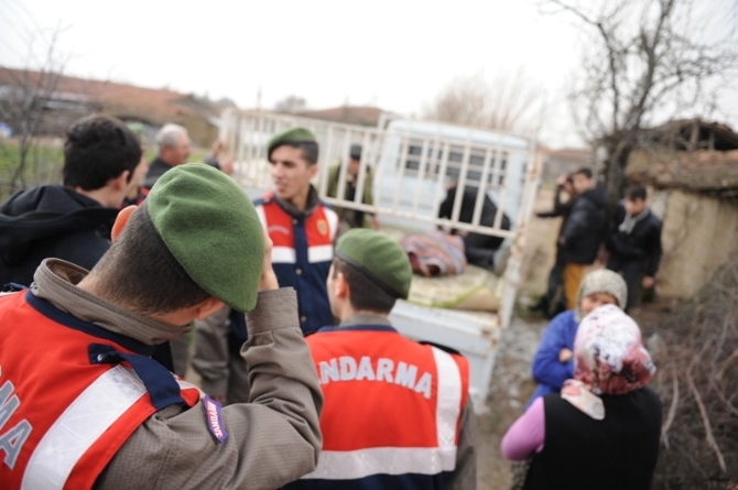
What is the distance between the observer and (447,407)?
1.55 meters

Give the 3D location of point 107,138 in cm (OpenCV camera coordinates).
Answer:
(-102, -42, 182)

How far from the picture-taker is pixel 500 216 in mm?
4559

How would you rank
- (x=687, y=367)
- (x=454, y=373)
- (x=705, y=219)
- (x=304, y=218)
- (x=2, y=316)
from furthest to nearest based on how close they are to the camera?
1. (x=705, y=219)
2. (x=687, y=367)
3. (x=304, y=218)
4. (x=454, y=373)
5. (x=2, y=316)

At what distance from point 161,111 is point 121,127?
33989 millimetres

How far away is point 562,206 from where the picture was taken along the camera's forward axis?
6168 millimetres

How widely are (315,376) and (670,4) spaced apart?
19.0 ft

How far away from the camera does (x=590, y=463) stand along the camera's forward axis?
5.74ft

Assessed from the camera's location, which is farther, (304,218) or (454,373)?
(304,218)

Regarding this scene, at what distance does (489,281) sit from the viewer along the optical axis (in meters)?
5.06

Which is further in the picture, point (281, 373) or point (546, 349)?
point (546, 349)

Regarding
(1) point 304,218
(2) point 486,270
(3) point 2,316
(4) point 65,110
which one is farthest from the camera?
(2) point 486,270

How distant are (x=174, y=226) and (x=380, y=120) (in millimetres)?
6256

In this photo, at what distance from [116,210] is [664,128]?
639cm

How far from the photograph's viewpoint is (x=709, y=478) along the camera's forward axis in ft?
8.91

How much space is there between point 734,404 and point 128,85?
524 centimetres

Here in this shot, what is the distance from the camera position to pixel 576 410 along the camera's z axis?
177 centimetres

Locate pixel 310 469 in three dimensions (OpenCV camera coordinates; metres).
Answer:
(-0.13, 0.49, 1.01)

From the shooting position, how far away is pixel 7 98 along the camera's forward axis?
3229mm

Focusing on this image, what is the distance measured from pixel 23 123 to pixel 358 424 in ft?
10.5

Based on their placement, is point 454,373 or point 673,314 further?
point 673,314

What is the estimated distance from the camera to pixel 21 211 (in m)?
1.64

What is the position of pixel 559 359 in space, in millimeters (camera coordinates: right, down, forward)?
(1071, 646, 2631)
